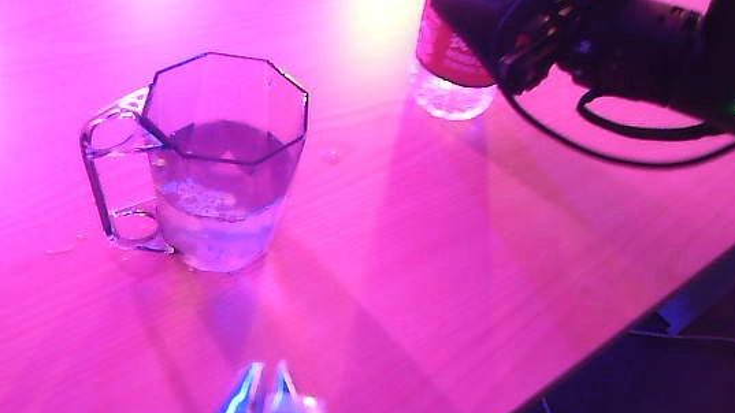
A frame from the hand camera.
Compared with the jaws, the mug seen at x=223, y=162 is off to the left.
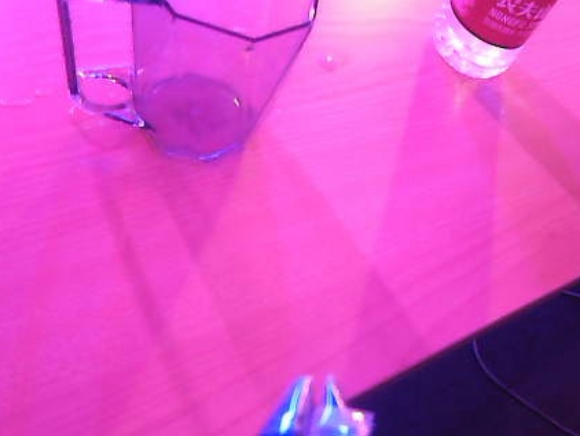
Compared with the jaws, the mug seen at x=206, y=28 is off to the left.
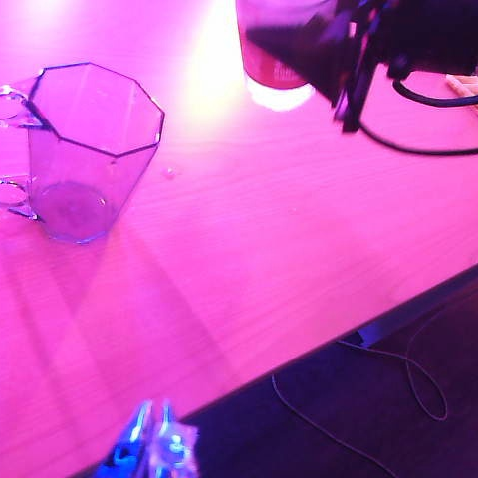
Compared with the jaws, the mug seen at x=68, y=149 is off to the left.
